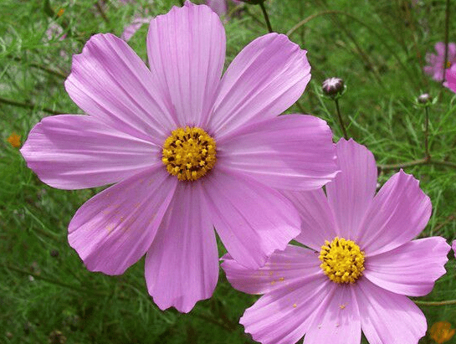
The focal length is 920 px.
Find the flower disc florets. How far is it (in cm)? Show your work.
Pixel: (189, 153)
Edge pixels: (167, 171), (210, 136)
Apparent size = √((210 − 167)² + (171 − 136)²) = 55 px
True size ≈ 1.3 cm
Distance = focal length × true size ÷ apparent size = 920 × 1.3 ÷ 55 = 21.7 cm
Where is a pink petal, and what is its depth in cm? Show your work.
Pixel: (84, 153)
Edge pixels: (21, 148), (158, 158)
Apparent size = √((158 − 21)² + (158 − 148)²) = 137 px
True size ≈ 3.2 cm
Distance = focal length × true size ÷ apparent size = 920 × 3.2 ÷ 137 = 21.5 cm
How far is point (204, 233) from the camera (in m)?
0.220
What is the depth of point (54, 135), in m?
0.214
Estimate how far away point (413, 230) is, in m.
0.214
